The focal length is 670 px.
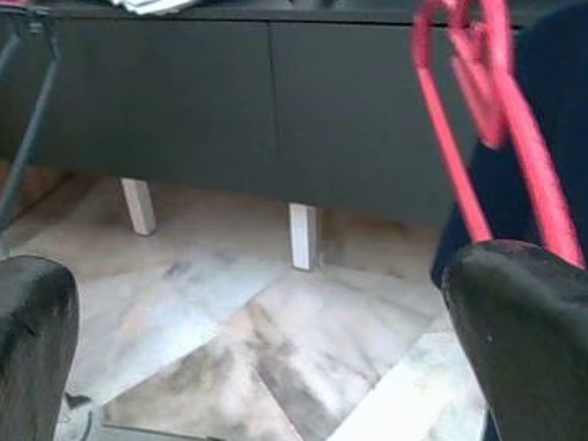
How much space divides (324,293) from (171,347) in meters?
0.32

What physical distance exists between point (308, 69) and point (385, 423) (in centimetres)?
56.0

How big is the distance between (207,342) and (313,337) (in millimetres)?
196

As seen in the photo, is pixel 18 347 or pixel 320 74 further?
pixel 320 74

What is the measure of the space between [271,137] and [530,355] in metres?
1.02

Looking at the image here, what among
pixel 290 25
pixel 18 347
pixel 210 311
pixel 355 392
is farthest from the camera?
pixel 210 311

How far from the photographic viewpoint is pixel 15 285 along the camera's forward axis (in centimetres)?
8.1

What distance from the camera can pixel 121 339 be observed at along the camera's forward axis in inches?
48.82

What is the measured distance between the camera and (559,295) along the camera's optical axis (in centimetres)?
8.0

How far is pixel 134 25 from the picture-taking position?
1.06 metres

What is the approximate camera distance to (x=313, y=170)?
1099 millimetres

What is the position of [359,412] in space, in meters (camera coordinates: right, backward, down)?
(0.103, -1.069, 0.309)

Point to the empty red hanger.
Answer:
[492,77]

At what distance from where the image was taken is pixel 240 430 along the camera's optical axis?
3.439 ft

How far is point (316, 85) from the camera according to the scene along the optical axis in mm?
1006

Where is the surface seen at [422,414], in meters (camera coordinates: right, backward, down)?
(0.201, -1.061, 0.307)

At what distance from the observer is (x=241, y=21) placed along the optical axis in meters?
0.99

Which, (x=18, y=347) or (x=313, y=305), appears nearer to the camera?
(x=18, y=347)
